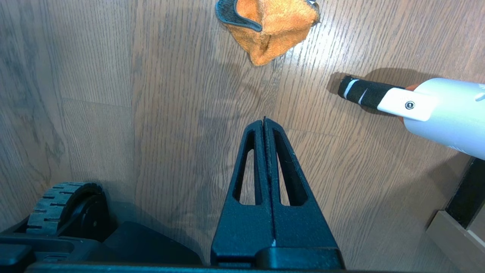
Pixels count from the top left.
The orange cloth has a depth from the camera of 31.7 centimeters.
